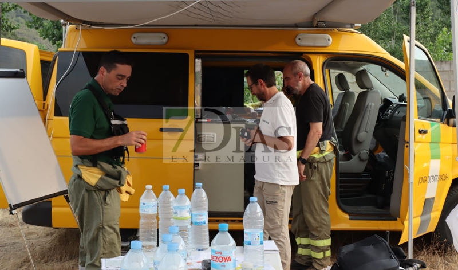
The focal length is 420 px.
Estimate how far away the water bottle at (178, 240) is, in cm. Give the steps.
Edge pixels: (171, 225), (185, 261)
True span ≈ 18.1 cm
Span in pixels = √((185 − 171)² + (261 − 225)²) = 39 px
Distance from the camera = focal length × true span ÷ span in pixels = 420 × 18.1 ÷ 39 = 194.9 cm
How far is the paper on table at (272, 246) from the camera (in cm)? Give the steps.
Edge pixels: (263, 248), (278, 248)
True span ≈ 8.3 cm
Span in pixels = 278 − 263 = 15 px
Distance from the camera = focal length × true span ÷ span in pixels = 420 × 8.3 ÷ 15 = 232.4 cm
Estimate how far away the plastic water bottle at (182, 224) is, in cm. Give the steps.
Edge pixels: (185, 189), (185, 246)
True span ≈ 31.9 cm
Span in pixels = 246 − 189 = 57 px
Distance from the camera = focal length × true span ÷ span in pixels = 420 × 31.9 ÷ 57 = 235.1 cm
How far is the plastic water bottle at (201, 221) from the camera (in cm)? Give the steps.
Edge pixels: (199, 182), (200, 250)
True span ≈ 40.1 cm
Span in pixels = √((200 − 199)² + (250 − 182)²) = 68 px
Distance from the camera = focal length × true span ÷ span in pixels = 420 × 40.1 ÷ 68 = 247.7 cm
